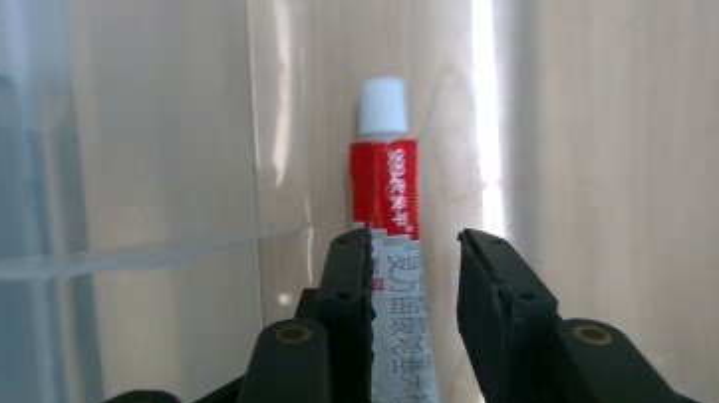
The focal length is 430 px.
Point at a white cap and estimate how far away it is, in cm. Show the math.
Location: (384, 118)
Endpoints: (360, 107), (406, 107)
Span in the image = 406 - 360 = 46 px
Actual span ≈ 1.2 cm
Depth = focal length · actual span / span in the image = 430 · 1.2 / 46 = 11.2 cm
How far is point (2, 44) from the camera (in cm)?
14.6
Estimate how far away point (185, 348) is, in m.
0.153
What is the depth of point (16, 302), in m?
0.148
